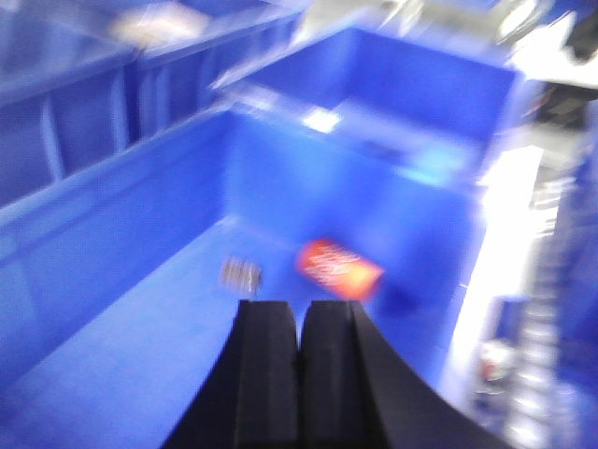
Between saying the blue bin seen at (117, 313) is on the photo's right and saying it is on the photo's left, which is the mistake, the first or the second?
The first
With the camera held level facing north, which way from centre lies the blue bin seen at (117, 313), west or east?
West
